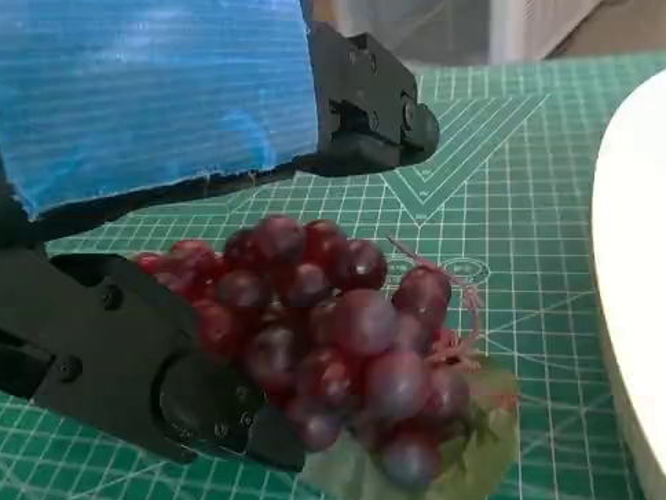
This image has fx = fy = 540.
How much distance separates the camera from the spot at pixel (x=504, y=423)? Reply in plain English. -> The spot at pixel (x=504, y=423) sits 15.1 centimeters from the camera.
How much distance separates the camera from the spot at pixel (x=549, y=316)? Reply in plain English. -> The spot at pixel (x=549, y=316) sits 19.5 centimeters from the camera.
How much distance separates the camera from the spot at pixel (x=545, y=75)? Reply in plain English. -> The spot at pixel (x=545, y=75) sits 32.6 centimeters from the camera.
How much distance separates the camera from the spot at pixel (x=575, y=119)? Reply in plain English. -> The spot at pixel (x=575, y=119) sits 28.5 centimeters from the camera.
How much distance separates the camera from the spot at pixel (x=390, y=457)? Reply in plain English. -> The spot at pixel (x=390, y=457) sits 14.4 centimeters from the camera.
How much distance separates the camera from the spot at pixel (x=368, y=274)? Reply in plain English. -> The spot at pixel (x=368, y=274) sits 15.9 centimeters from the camera.
